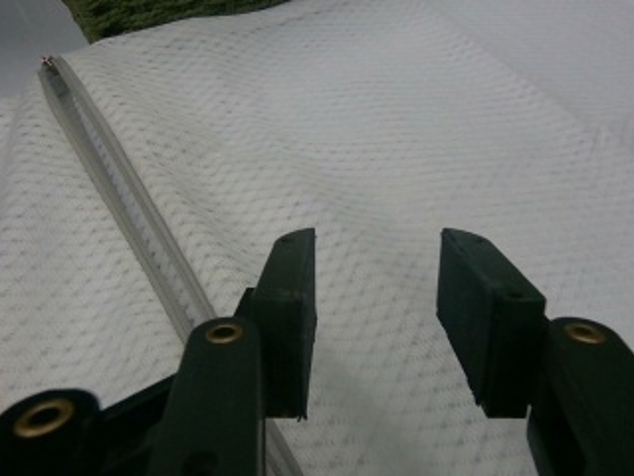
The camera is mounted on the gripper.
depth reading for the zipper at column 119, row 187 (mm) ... 202
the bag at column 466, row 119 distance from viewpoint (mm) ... 232
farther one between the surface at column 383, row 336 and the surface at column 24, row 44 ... surface at column 24, row 44
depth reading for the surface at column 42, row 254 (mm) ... 180
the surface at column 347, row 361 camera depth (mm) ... 155
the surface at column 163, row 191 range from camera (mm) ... 188
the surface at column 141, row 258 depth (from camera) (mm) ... 182
